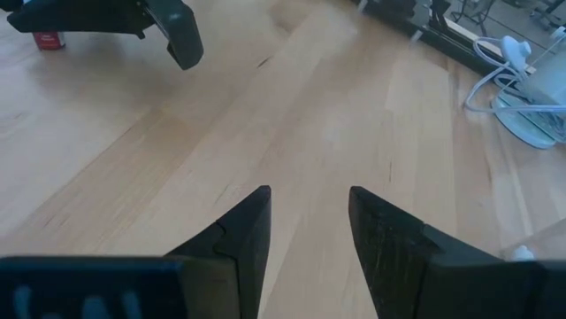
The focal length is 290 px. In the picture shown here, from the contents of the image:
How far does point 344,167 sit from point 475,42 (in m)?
0.45

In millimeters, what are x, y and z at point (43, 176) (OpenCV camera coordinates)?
(-141, 9, 169)

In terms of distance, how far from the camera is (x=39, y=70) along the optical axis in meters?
0.21

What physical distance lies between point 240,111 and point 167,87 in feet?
0.21

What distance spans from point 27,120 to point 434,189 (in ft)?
1.10

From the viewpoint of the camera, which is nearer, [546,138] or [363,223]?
[363,223]

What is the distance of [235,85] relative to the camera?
0.27 m

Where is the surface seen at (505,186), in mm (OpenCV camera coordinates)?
(256, 29, 327)

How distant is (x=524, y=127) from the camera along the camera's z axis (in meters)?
0.41

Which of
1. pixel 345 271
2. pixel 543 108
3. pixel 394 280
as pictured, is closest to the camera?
pixel 394 280

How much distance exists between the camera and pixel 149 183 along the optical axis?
0.620 ft

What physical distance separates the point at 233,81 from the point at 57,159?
0.15 meters

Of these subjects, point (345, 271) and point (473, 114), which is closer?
point (345, 271)

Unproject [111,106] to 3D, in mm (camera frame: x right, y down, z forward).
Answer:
(-127, -40, 214)

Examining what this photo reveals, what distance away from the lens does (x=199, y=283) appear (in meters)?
0.04

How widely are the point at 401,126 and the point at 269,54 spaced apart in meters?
0.17

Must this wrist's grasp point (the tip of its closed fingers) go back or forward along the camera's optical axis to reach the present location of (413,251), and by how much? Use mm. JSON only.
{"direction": "back", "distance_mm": 44}

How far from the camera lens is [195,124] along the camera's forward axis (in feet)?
0.76

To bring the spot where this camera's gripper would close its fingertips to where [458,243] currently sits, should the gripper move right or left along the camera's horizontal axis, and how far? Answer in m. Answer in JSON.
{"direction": "right", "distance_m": 0.031}

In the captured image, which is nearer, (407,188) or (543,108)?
(407,188)

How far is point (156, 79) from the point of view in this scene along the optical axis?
0.803 ft

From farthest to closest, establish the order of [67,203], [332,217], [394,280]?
[332,217] > [67,203] > [394,280]

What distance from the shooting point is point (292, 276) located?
18.5 cm

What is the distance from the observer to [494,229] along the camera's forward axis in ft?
0.92

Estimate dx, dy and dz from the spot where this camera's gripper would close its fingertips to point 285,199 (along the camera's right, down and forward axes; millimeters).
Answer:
(-8, 11, 108)

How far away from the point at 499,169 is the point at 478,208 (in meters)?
0.09

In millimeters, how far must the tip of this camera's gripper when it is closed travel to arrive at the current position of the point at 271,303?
92
